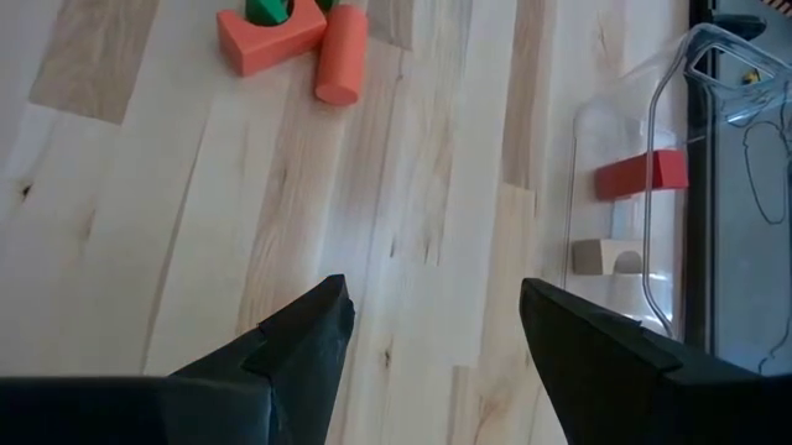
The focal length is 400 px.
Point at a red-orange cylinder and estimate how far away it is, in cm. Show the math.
Position in the image: (340, 56)
Opposite edges: (319, 51), (365, 58)
Span in pixels = sqrt((365 - 319)^2 + (58 - 51)^2) = 47 px
True span: about 3.1 cm
Depth = focal length * true span / span in pixels = 400 * 3.1 / 47 = 26.4 cm
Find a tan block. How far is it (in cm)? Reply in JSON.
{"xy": [603, 257], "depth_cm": 31.8}
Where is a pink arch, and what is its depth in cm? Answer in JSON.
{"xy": [265, 36], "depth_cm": 24.5}
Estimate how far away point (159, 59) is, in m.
0.248
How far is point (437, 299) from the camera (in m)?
0.298
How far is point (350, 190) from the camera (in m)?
0.284
